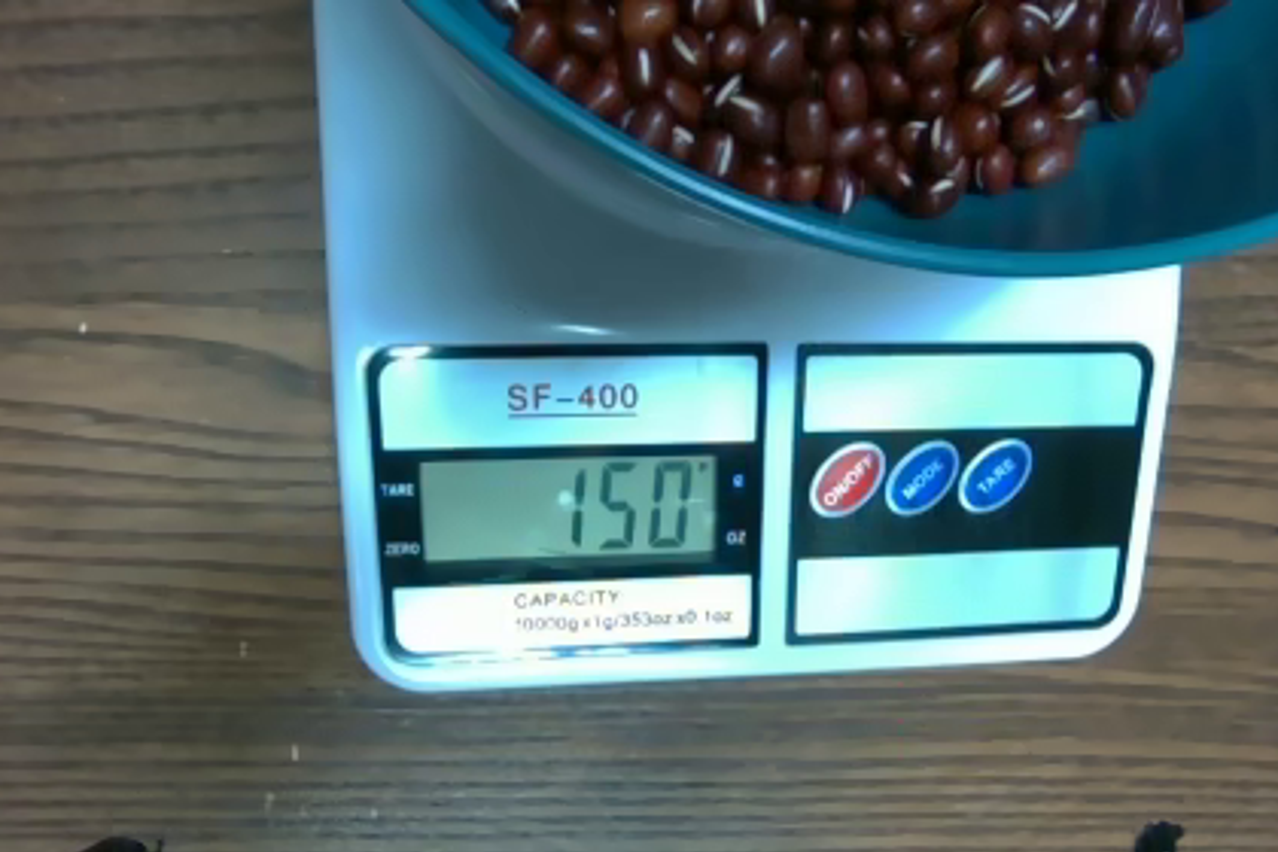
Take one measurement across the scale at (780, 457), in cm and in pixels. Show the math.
True span ≈ 15.1 cm
Opposite edges: (334, 347), (1176, 310)
Span in the image = √((1176 - 334)² + (347 - 310)²) = 843 px
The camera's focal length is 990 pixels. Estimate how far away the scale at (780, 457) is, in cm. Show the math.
Distance = focal length × true span / span in the image = 990 × 15.1 / 843 = 17.7 cm
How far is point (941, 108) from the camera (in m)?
0.132
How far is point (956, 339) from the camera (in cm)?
17.7
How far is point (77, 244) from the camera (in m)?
0.175
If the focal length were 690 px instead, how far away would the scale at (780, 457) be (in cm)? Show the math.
Distance = focal length × true span / span in the image = 690 × 15.1 / 843 = 12.4 cm
